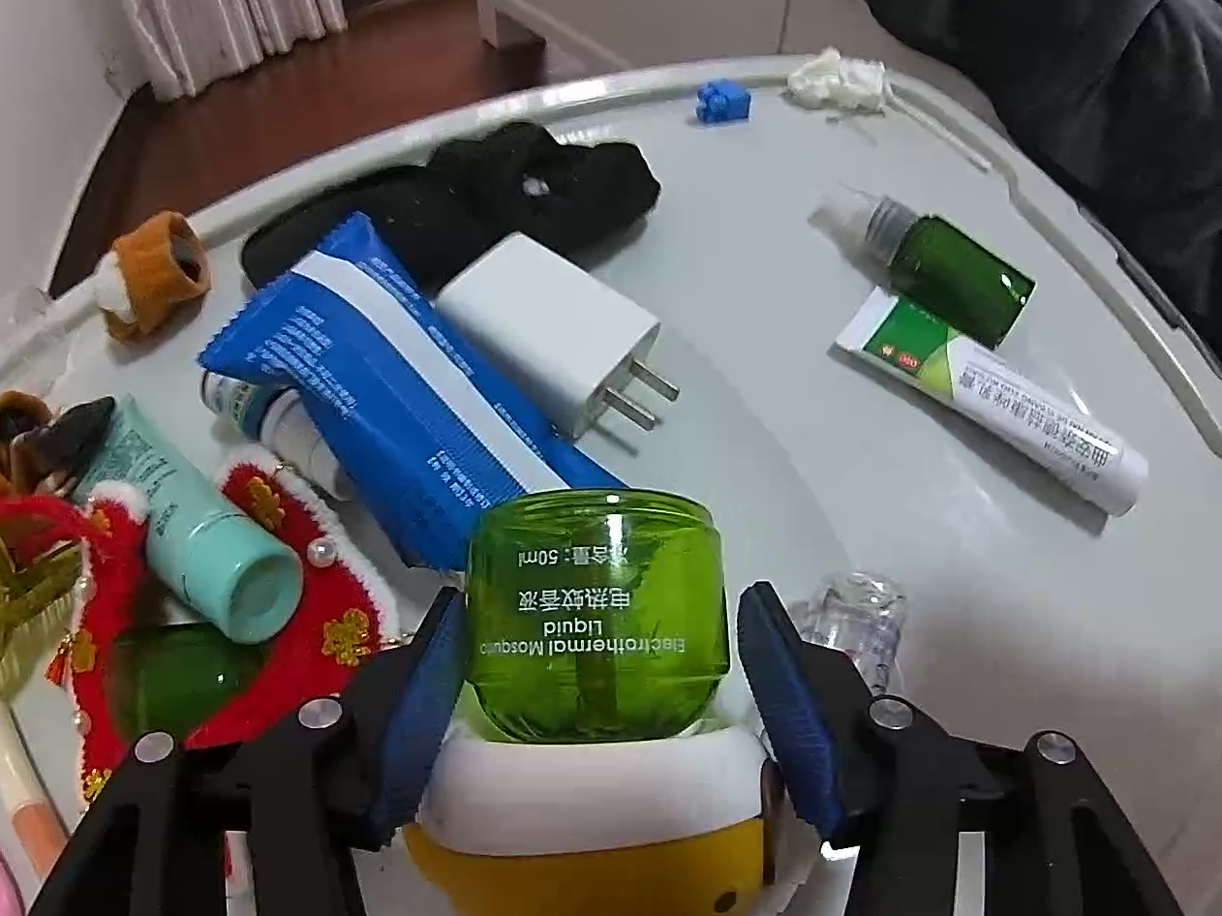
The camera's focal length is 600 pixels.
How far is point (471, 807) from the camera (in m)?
0.078
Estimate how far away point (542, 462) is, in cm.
13.2
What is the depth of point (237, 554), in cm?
11.9
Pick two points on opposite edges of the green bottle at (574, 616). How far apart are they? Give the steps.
Real span ≈ 4.7 cm
Opposite edges: (468, 619), (726, 612)
Span in pixels = √((726 − 468)² + (619 − 612)²) = 258 px
